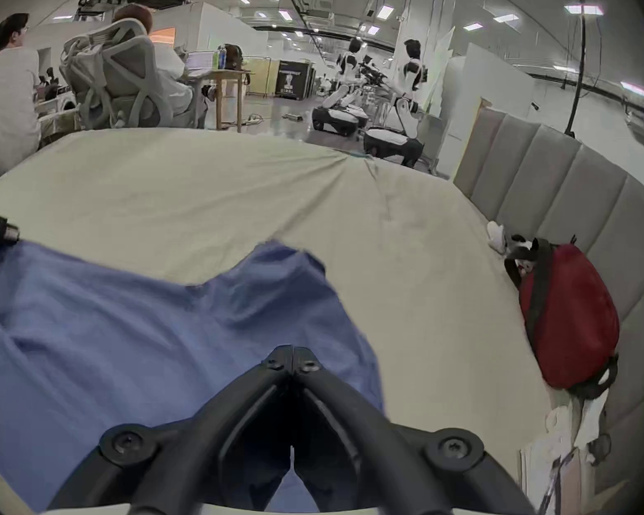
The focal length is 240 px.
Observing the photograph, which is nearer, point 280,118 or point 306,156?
point 306,156

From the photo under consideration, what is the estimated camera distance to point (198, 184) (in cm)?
42.9

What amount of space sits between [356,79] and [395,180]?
120.02 inches

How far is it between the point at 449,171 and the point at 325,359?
3.105 meters

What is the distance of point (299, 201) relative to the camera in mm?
454

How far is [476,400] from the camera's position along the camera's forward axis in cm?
21.2

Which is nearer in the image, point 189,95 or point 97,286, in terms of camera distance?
point 97,286

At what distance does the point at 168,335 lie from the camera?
19.2cm

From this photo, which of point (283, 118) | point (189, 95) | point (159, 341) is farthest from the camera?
point (283, 118)

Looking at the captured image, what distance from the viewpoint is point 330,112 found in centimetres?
304.6

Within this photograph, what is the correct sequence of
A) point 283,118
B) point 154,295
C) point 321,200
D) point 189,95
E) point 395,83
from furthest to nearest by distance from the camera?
1. point 283,118
2. point 395,83
3. point 189,95
4. point 321,200
5. point 154,295

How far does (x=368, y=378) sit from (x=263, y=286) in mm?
140

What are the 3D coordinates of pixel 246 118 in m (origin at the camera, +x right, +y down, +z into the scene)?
(-1.096, -2.066, 2.980)

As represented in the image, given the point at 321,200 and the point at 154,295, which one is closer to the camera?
the point at 154,295

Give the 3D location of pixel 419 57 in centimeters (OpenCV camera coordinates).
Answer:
(118.5, -222.1, 188.5)

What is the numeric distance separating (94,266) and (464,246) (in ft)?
2.202

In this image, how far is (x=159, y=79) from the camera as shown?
0.692 m

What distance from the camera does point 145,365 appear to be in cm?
16.3

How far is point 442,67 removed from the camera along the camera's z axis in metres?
2.334

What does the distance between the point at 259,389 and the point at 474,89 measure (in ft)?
10.502

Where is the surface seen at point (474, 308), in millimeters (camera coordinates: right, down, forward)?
(248, 85, 329)

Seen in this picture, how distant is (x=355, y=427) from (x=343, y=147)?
10.149 ft

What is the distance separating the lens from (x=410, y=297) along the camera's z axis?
0.319m
